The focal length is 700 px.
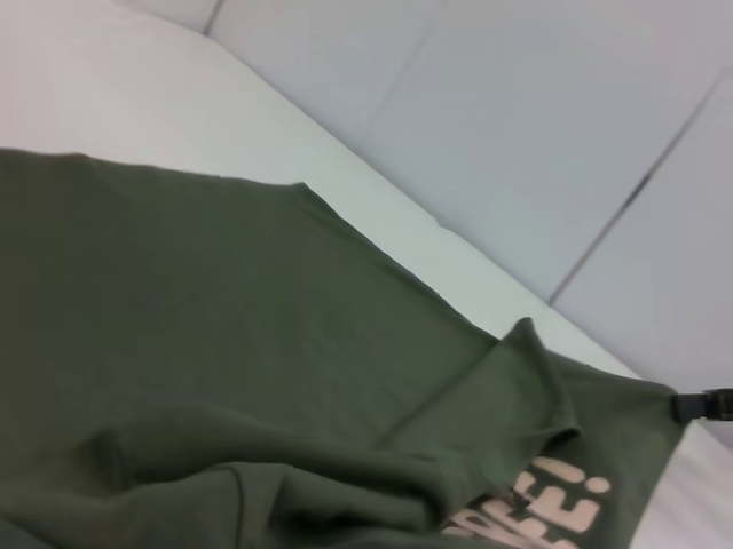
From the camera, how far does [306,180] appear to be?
0.78 metres

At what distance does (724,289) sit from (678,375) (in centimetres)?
11.1

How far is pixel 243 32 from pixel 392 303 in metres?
0.76

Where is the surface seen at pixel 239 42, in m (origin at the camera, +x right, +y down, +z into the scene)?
(-0.197, -0.391, 1.162)

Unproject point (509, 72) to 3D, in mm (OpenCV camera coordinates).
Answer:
(197, -271, 920)

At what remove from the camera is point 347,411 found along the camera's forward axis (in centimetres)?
40.0

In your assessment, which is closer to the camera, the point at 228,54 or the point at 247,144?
the point at 247,144

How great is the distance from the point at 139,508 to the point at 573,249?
0.73 metres

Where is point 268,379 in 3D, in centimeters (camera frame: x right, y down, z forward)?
(-5.0, 5.5, 38.3)

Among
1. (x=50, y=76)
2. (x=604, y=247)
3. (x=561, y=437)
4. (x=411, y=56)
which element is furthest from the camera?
(x=411, y=56)

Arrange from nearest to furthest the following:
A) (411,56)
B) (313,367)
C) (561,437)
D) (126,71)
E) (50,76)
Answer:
(313,367), (561,437), (50,76), (126,71), (411,56)

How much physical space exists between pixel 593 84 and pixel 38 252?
71.1 centimetres

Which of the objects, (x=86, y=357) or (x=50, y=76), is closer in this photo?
(x=86, y=357)

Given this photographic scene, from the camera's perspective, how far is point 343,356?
453mm

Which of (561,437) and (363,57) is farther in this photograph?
(363,57)

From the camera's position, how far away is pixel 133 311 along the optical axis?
368 mm

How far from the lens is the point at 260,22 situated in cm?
113.6

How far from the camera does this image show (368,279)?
1.921ft

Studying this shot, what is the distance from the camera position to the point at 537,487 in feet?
1.46

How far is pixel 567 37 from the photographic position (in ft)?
2.88

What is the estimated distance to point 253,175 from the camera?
67.9 centimetres

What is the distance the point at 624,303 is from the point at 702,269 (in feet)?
0.31

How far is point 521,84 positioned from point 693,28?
0.671ft
